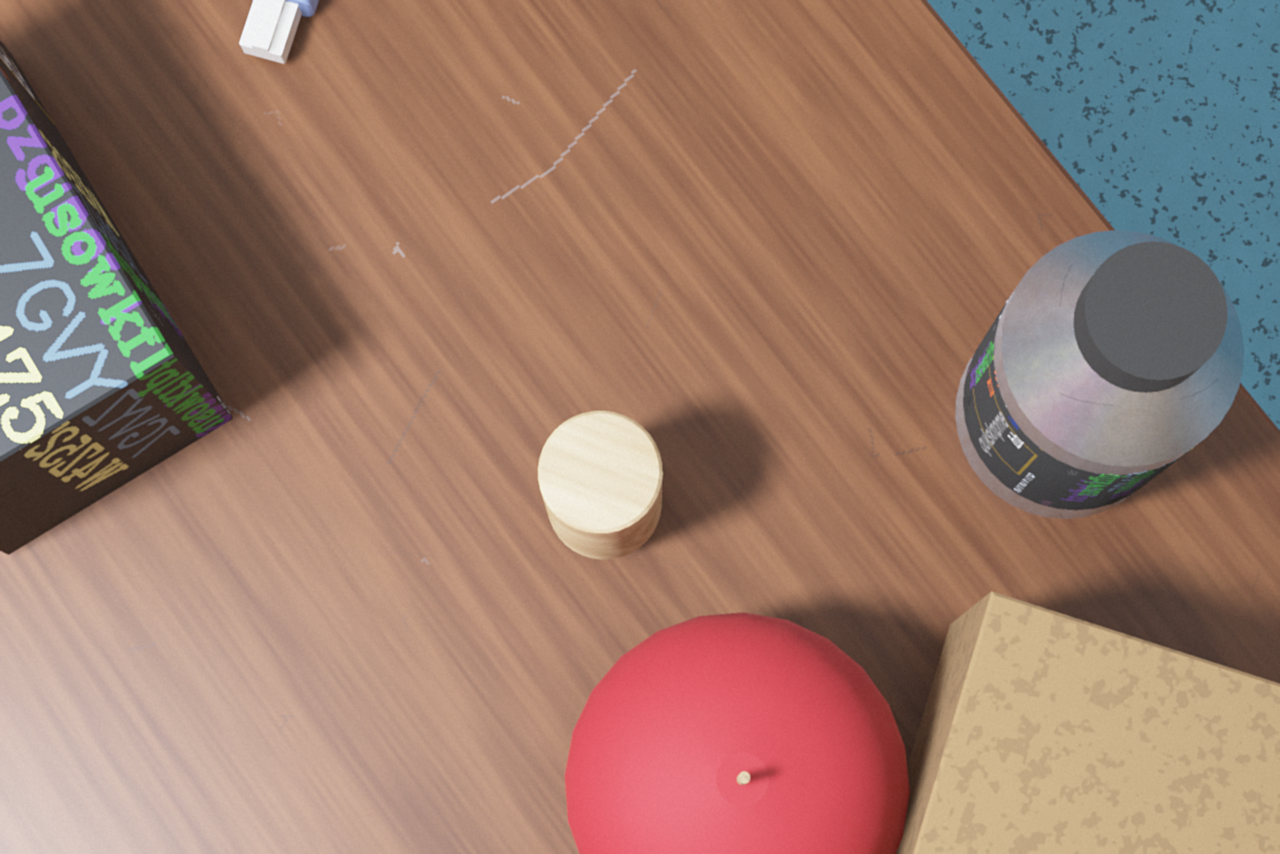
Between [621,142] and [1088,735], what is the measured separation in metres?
0.205

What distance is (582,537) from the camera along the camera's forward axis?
539 mm

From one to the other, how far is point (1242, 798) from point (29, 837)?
0.295 meters

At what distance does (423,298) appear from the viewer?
0.587 meters

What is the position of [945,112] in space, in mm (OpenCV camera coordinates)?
(81, -84, 596)

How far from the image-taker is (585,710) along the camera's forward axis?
52.1 cm

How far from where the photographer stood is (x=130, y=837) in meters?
0.561

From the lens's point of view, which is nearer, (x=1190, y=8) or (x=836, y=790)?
(x=836, y=790)

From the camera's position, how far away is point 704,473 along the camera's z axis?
578mm

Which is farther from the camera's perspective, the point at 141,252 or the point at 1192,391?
the point at 141,252

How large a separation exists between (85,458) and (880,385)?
0.662 feet

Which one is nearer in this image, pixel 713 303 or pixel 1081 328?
pixel 1081 328

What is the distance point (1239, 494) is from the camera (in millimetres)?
576

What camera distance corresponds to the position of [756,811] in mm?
488

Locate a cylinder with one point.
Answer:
[601,484]

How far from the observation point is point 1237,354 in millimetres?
500

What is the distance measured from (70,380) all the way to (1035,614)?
224 mm

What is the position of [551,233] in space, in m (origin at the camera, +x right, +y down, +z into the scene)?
(-0.023, -0.051, 0.590)
